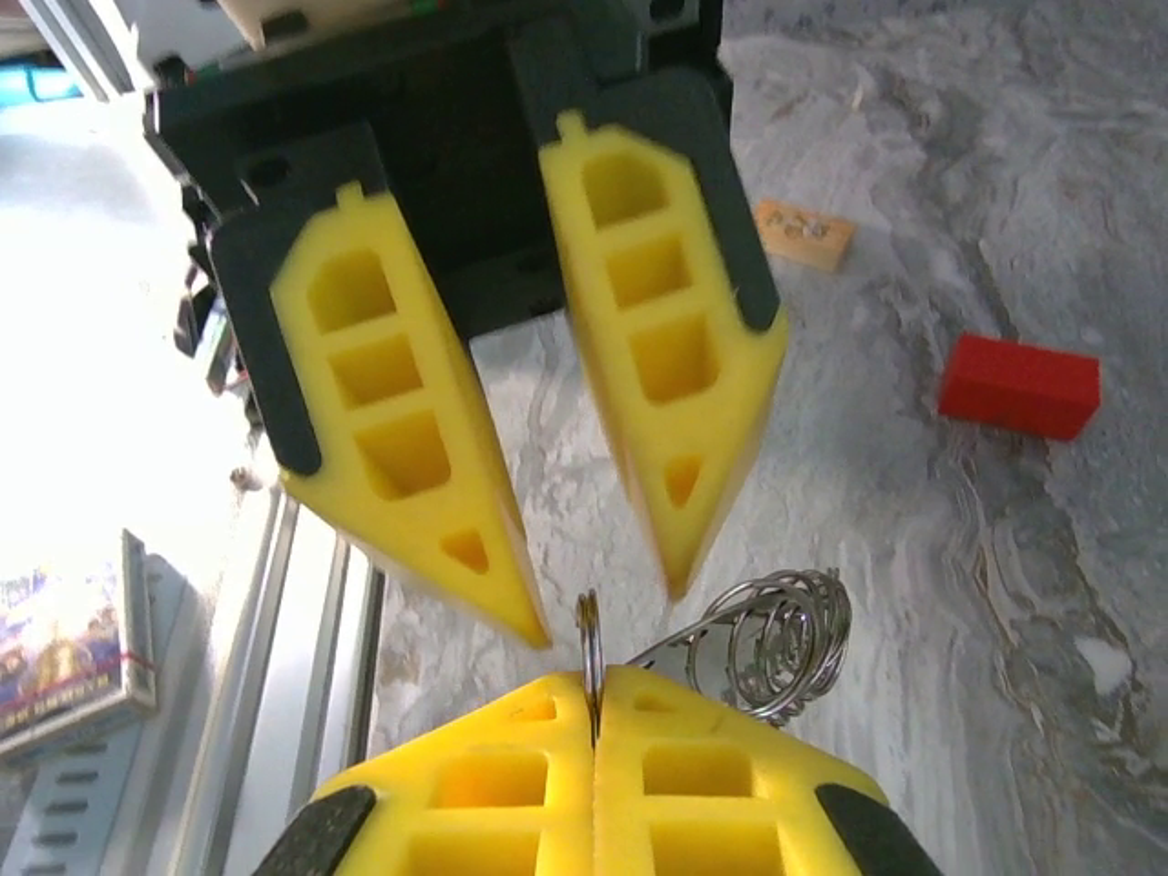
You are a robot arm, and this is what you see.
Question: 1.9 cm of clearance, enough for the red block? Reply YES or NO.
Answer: NO.

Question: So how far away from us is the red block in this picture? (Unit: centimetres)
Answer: 31.8 cm.

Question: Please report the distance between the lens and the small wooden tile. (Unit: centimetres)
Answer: 41.6 cm.

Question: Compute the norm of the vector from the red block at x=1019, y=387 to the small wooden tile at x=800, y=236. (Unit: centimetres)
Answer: 15.3 cm.

